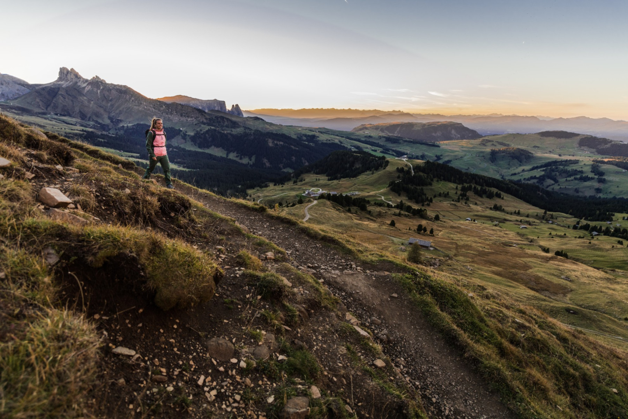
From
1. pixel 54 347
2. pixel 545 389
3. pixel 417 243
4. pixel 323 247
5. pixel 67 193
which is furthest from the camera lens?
pixel 417 243

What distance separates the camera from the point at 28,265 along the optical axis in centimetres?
511

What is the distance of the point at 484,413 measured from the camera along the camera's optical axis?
1070cm

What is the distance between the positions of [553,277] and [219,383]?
76.9m

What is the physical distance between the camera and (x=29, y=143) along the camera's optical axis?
43.9 ft

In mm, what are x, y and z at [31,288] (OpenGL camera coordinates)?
(-5039, -1410, -4840)

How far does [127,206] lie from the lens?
10.7 metres

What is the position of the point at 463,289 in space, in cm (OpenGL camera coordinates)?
(1058, -565, -1916)

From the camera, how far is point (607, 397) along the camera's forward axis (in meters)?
15.9

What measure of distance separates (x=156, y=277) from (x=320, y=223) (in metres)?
59.1

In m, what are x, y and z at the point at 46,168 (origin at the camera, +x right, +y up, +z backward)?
(-10.93, 1.67, -11.07)

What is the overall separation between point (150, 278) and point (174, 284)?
1.85 feet

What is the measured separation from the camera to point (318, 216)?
7144cm

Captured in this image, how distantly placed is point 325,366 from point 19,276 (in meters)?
7.82

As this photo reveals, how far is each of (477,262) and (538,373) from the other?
183ft

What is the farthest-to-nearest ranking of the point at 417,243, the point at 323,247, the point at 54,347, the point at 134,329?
the point at 417,243 > the point at 323,247 > the point at 134,329 > the point at 54,347

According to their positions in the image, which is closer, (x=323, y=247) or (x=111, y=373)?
(x=111, y=373)

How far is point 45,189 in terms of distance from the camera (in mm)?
8625

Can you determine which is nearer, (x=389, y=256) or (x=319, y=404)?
(x=319, y=404)

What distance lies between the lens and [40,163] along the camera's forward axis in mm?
11234

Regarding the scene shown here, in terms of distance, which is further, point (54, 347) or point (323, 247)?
point (323, 247)

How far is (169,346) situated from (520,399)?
14.1 m

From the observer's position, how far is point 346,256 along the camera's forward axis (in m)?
19.0
